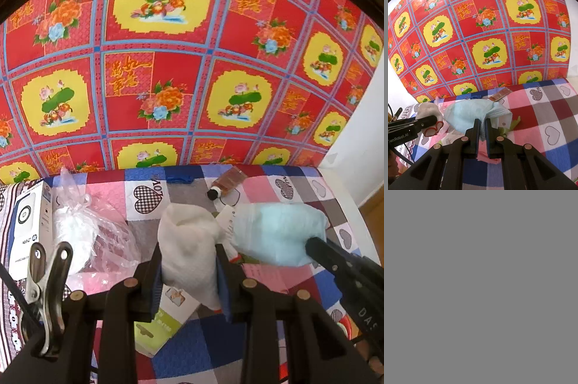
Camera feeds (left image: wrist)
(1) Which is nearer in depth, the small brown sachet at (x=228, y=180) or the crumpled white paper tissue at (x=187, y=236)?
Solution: crumpled white paper tissue
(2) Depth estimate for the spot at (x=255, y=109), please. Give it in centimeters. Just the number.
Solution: 29.0
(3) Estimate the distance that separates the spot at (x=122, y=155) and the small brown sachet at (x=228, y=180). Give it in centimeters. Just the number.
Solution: 20.7
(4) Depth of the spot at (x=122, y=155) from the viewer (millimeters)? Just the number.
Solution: 310
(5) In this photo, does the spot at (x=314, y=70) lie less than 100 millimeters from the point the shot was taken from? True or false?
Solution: false
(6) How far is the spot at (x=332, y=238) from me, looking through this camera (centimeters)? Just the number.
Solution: 31.5
